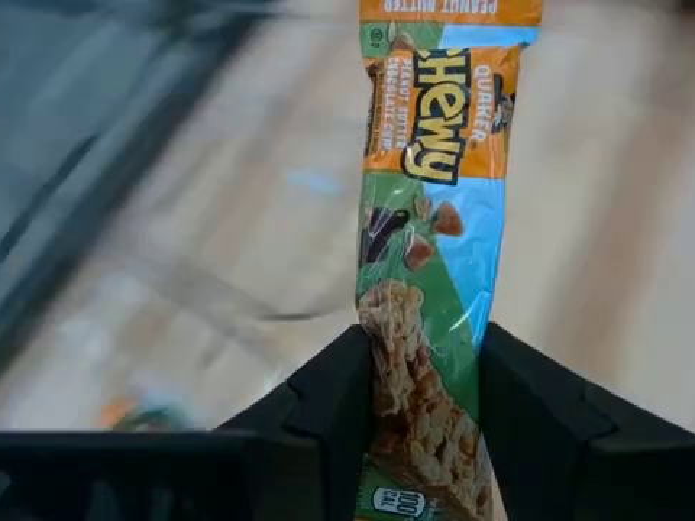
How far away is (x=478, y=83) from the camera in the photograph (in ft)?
0.324

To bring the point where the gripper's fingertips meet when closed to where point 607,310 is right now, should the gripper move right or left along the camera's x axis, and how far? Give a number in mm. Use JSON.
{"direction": "right", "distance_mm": 122}

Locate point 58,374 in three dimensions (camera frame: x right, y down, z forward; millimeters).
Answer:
(-199, 79, 336)

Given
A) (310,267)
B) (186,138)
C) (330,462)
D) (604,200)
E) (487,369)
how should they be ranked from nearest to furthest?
(330,462) < (487,369) < (604,200) < (310,267) < (186,138)

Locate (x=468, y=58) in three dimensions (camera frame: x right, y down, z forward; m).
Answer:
(0.026, -0.044, 0.100)

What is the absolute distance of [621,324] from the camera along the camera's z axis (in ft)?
0.777

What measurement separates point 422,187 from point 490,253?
0.064 ft

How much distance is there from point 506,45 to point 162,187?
335mm

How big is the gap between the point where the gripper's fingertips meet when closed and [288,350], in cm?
19.3

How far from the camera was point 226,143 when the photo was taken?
1.249 ft

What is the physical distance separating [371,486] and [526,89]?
304 mm

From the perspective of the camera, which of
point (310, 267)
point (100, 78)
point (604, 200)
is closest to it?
point (604, 200)

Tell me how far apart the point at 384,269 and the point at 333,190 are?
241 mm

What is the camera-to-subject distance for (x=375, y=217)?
99 millimetres

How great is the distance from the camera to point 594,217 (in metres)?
0.265

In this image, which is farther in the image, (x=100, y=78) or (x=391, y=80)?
(x=100, y=78)

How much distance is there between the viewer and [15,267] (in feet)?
1.144

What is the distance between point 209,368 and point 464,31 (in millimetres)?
259

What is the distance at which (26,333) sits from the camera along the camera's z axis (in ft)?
1.169

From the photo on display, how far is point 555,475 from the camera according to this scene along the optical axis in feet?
0.205

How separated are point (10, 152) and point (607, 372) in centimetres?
38.3

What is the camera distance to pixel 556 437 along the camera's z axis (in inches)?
2.44

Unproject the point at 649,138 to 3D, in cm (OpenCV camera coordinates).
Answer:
(18.6, -7.6, 27.4)

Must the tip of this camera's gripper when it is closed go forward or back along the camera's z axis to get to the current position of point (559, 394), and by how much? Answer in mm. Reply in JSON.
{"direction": "back", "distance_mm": 41}

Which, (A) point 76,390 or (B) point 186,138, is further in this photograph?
(B) point 186,138

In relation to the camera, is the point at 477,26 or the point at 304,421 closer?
the point at 304,421

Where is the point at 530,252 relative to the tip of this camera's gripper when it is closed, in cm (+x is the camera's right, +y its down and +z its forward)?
(8.9, -2.5, 16.0)
